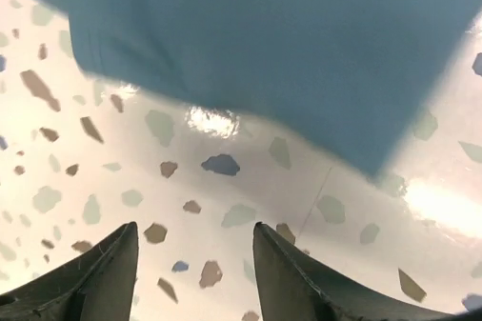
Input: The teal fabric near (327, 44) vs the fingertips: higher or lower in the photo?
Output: Higher
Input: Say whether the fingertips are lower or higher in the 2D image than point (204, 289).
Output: Higher
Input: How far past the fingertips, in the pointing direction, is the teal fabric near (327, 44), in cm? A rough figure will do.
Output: About 6 cm
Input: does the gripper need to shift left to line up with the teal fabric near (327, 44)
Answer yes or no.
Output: No
